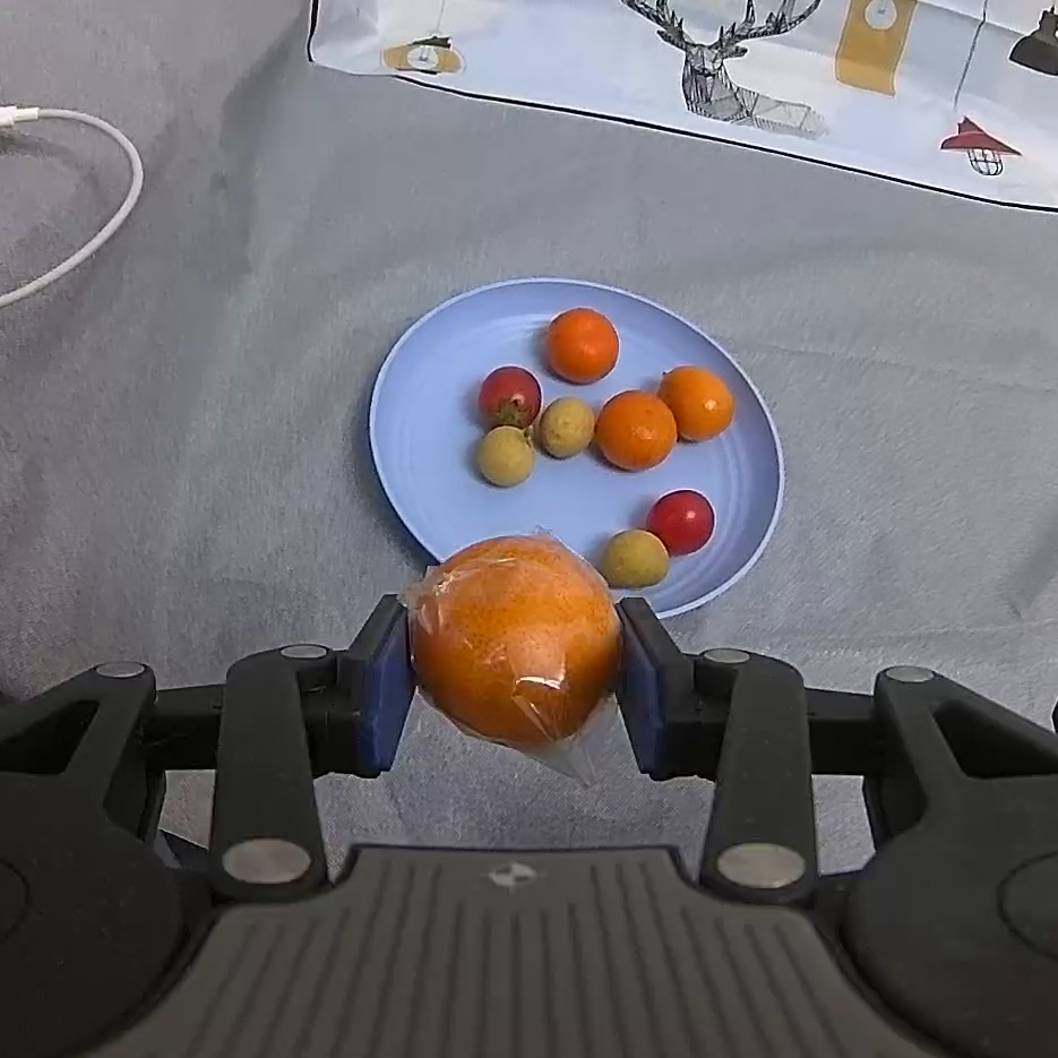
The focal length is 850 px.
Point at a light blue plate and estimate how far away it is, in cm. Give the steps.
Pixel: (420, 415)
Opposite edges: (374, 387), (782, 487)
Apparent size = √((782 − 374)² + (487 − 387)²) = 420 px
Physical size ≈ 20.0 cm
Depth = focal length × physical size ÷ apparent size = 850 × 20.0 ÷ 420 = 40.5 cm
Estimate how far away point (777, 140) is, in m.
0.61
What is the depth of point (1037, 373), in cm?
49.7
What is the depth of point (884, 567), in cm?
39.2
